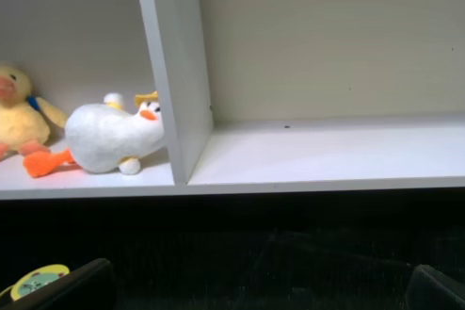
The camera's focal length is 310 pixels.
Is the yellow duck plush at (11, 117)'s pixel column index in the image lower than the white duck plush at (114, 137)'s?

yes

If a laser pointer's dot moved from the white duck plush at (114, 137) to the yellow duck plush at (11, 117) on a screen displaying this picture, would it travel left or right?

left

